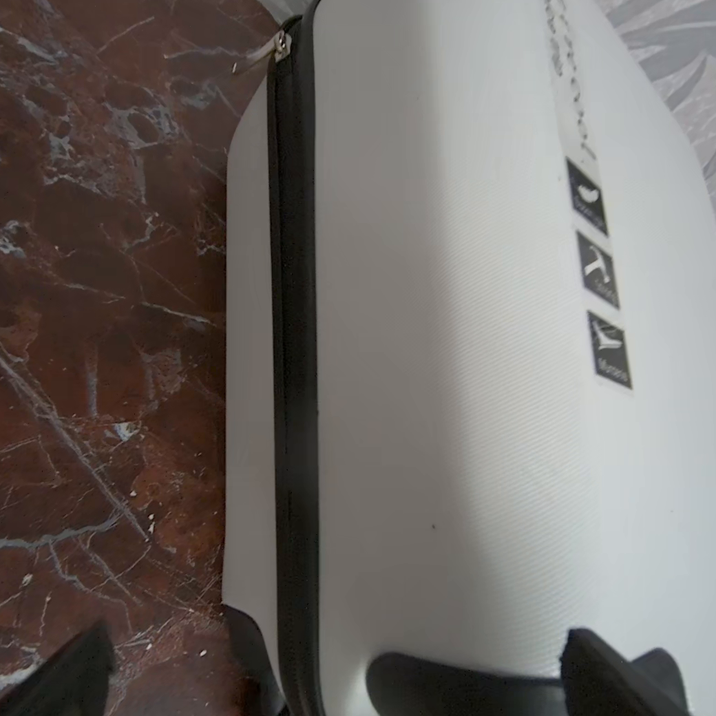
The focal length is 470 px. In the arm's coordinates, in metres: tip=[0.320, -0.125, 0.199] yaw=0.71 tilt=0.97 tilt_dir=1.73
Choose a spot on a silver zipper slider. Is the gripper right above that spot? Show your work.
Silver zipper slider: pixel (279, 45)
Spot straight below the gripper: (102, 598)
Gap right in the picture ≈ 0.020 m
Gap up in the picture ≈ 0.243 m
Picture right, in the arm's axes = (cos(yaw), sin(yaw)) = (cos(0.71), sin(0.71)) = (0.758, 0.652)
Picture up, in the arm's axes = (-sin(yaw), cos(yaw)) = (-0.652, 0.758)
Move = gap right × picture right + gap up × picture up = 0.020 × (0.758, 0.652) + 0.243 × (-0.652, 0.758) = (-0.143, 0.197) m
Target = tip + move = (0.320, -0.125) + (-0.143, 0.197) = (0.177, 0.072) m
Distance to move = √((-0.143)² + 0.197²) = 0.243 m
Lined up (within 0.02 m)? 0.243 ≥ 0.02, so no
